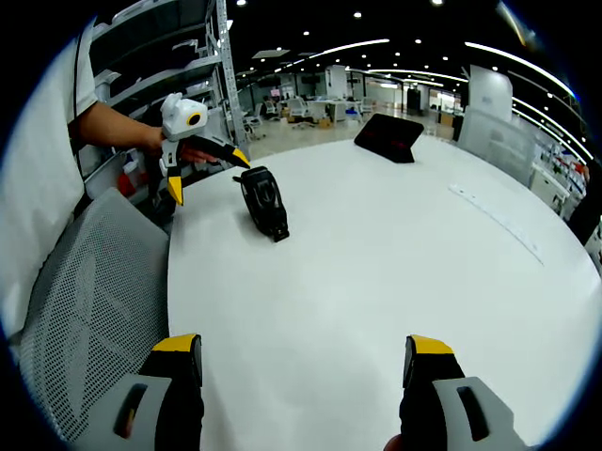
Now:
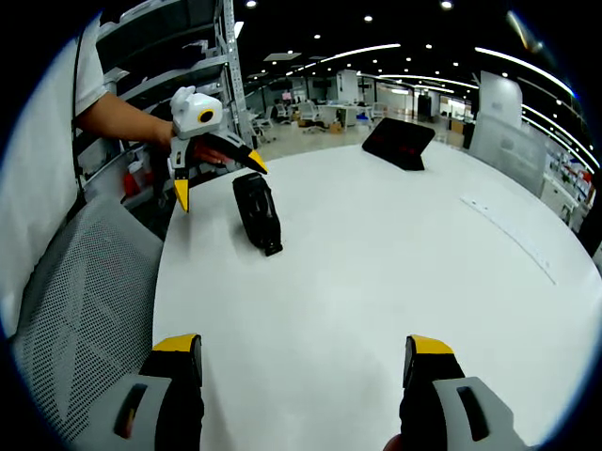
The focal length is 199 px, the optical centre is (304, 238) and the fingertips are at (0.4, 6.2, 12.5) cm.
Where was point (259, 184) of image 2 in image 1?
[267, 176]
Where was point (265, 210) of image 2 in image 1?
[273, 200]
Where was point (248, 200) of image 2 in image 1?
[258, 190]
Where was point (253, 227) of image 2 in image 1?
[261, 217]
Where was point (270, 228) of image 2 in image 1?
[277, 217]
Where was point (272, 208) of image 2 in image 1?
[279, 198]
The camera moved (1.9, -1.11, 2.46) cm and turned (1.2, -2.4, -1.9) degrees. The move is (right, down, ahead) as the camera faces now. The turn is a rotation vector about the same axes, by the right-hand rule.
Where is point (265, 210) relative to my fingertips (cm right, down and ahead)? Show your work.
Same point in image 1: (273, 200)
Lens distortion: small
With the camera's turn undone = (273, 200) rotated by (-1.2, 2.4, 1.9) degrees = (283, 204)
Disparity in x = 283 - 265 = 18 px
Pixels from centre = 283 - 304 = -21 px
Depth = (focal length * move right - pixels from centre * move ahead) / disparity = (199 * 1.9 - (-21) * 2.46) / 18 = (378.1 - (-51.66)) / 18 = 429.76 / 18 = 23.9 cm
Right of the camera = (x - centre x) * depth / focal length = (265 - 304) * 23.9 / 199 = -4.7 cm
Down from the camera = (y - centre y) * depth / focal length = (210 - 238) * 23.9 / 199 = -3.4 cm
From the fingertips = (right, down, depth) - fingertips = (-4.7, -3.4, 23.9) - (0.4, 6.2, 12.5) = (-5.1, -9.6, 11.4) cm
Between the fingers? no
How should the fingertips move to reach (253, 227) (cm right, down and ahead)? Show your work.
Same point in image 1: (261, 217)
Lens distortion: small
With the camera's turn undone = (261, 217) rotated by (-1.2, 2.4, 1.9) degrees = (270, 220)
Disparity in x = 270 - 253 = 17 px
Pixels from centre = 270 - 304 = -34 px
Depth = (focal length * move right - pixels from centre * move ahead) / disparity = (199 * 1.9 - (-34) * 2.46) / 17 = (378.1 - (-83.64)) / 17 = 461.74 / 17 = 27.2 cm
Right of the camera = (x - centre x) * depth / focal length = (253 - 304) * 27.2 / 199 = -7.0 cm
Down from the camera = (y - centre y) * depth / focal length = (227 - 238) * 27.2 / 199 = -1.5 cm
From the fingertips = (right, down, depth) - fingertips = (-7.0, -1.5, 27.2) - (0.4, 6.2, 12.5) = (-7.4, -7.7, 14.7) cm
Between the fingers? no
